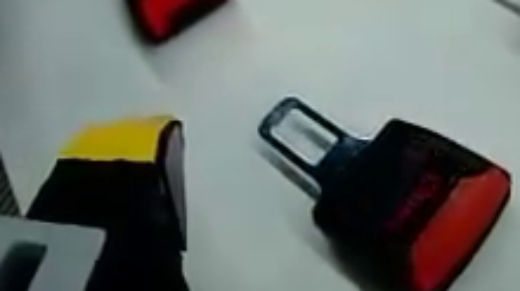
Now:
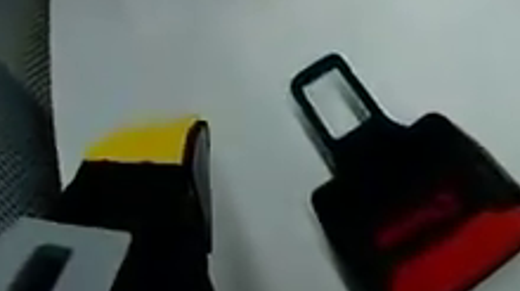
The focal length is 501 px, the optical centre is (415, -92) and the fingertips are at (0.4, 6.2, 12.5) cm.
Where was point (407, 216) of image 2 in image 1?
[403, 202]
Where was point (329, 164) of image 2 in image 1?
[311, 189]
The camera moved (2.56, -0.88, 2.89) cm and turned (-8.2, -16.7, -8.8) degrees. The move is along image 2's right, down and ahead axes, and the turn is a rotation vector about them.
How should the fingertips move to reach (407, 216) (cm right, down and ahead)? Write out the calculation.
Match in image 1: (403, 202)
Lens distortion: too large to triangulate
Estimated depth ≈ 10.8 cm
Right of the camera ≈ -0.2 cm
Down from the camera ≈ 7.7 cm
From the fingertips = (right, down, depth) − fingertips = (-0.2, 7.7, 10.8) − (0.4, 6.2, 12.5) = (-0.6, 1.5, -1.7) cm
Would closing now pinch that exact spot? maybe
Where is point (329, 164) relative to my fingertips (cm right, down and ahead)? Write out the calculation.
Match in image 1: (311, 189)
Lens distortion: too large to triangulate
Estimated depth ≈ 14.7 cm
Right of the camera ≈ -2.8 cm
Down from the camera ≈ 8.4 cm
From the fingertips = (right, down, depth) − fingertips = (-2.8, 8.4, 14.7) − (0.4, 6.2, 12.5) = (-3.2, 2.2, 2.2) cm
Would closing now pinch that exact spot? no
